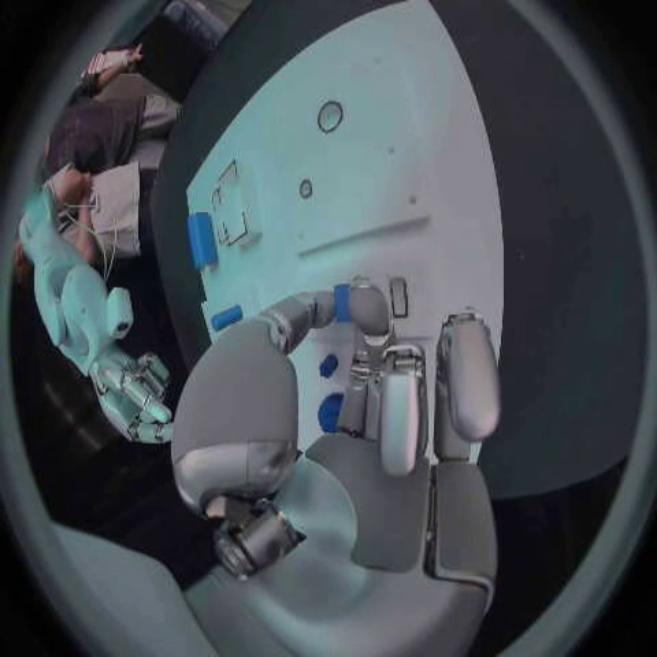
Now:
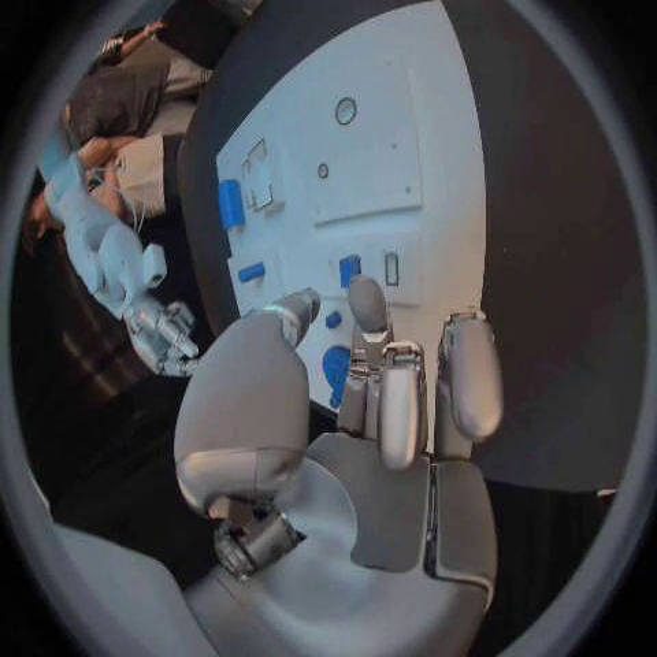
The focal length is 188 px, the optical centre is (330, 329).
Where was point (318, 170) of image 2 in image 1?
[300, 189]
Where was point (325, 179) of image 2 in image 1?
[308, 199]
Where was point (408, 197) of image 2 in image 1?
[413, 209]
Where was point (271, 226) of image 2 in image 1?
[247, 262]
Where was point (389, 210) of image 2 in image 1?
[390, 226]
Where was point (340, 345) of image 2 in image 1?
[336, 393]
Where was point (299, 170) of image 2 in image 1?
[276, 193]
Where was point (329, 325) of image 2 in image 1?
[323, 372]
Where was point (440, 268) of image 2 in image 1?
[453, 289]
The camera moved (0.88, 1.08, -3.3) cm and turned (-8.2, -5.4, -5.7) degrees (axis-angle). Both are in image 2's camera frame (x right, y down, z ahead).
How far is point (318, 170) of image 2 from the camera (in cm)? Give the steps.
Match in image 1: (300, 189)
Lens distortion: too large to triangulate
Depth ≈ 15.7 cm
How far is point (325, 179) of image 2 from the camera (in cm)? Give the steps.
Match in image 1: (308, 199)
Lens distortion: too large to triangulate
Depth ≈ 15.6 cm
